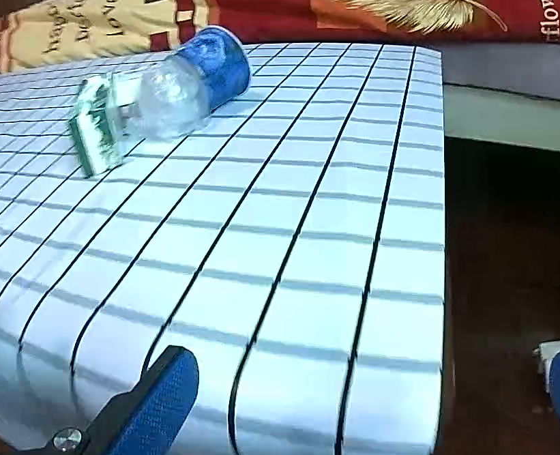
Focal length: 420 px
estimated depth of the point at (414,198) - 25.1 centimetres.
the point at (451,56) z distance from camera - 56.6 centimetres.
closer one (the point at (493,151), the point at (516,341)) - The point at (516,341).
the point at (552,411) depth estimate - 50.7 centimetres.
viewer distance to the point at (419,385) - 15.3 centimetres.
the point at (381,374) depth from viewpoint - 16.0 centimetres.
